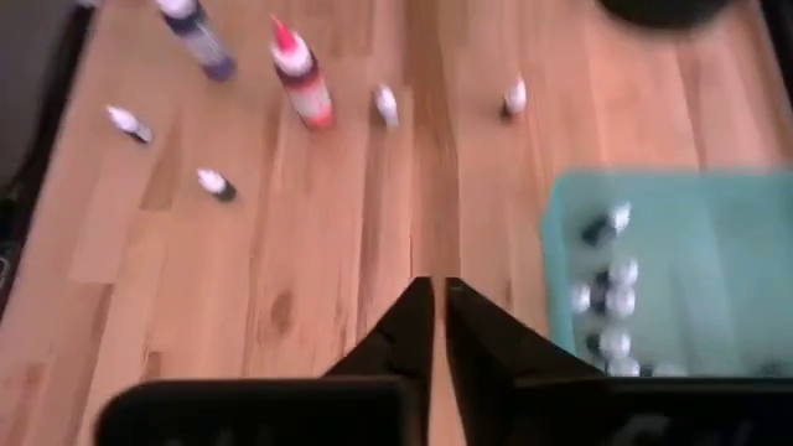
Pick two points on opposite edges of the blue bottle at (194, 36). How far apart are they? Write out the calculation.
True size: about 2.9 cm
Edge pixels: (183, 43), (210, 28)
Apparent size = sqrt((210 - 183)^2 + (43 - 28)^2) = 31 px
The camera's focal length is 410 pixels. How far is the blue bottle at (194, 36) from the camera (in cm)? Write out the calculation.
Depth = focal length * true size / apparent size = 410 * 2.9 / 31 = 38.4 cm
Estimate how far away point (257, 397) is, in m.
0.035
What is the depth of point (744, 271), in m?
0.337
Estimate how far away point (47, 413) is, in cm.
33.4
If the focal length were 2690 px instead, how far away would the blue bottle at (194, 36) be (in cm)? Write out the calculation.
Depth = focal length * true size / apparent size = 2690 * 2.9 / 31 = 251.6 cm
